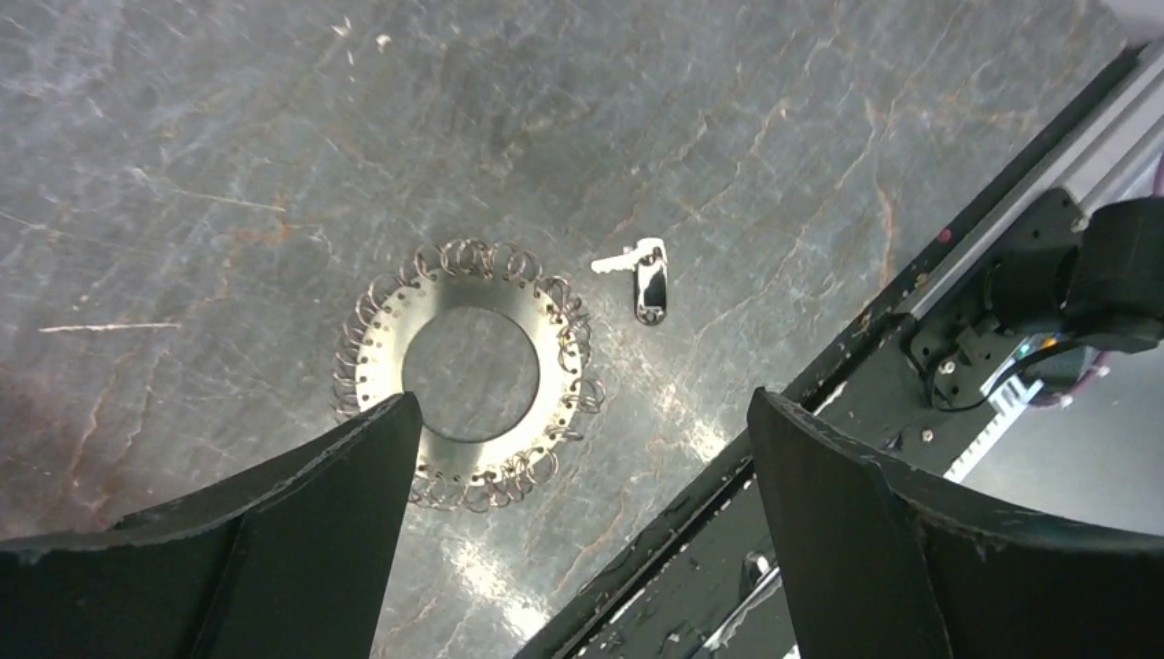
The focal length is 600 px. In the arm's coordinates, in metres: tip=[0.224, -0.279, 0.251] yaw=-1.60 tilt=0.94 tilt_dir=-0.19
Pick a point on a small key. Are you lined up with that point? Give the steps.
Small key: pixel (648, 250)
Where the gripper would land, going straight down: (508, 377)
Offset right in the image ~ 0.094 m
Offset up in the image ~ 0.086 m
Image right, in the arm's axes = (cos(yaw), sin(yaw)) = (cos(-1.60), sin(-1.60)) = (-0.029, -1.000)
Image up, in the arm's axes = (-sin(yaw), cos(yaw)) = (1.000, -0.029)
Move = offset right * image right + offset up * image up = 0.094 * (-0.029, -1.000) + 0.086 * (1.000, -0.029) = (0.083, -0.096) m
Target = tip + move = (0.224, -0.279) + (0.083, -0.096) = (0.307, -0.375) m
Length of the move = sqrt(0.083**2 + (-0.096)**2) = 0.127 m
Lined up (within 0.02 m)? 0.127 >= 0.02, so no
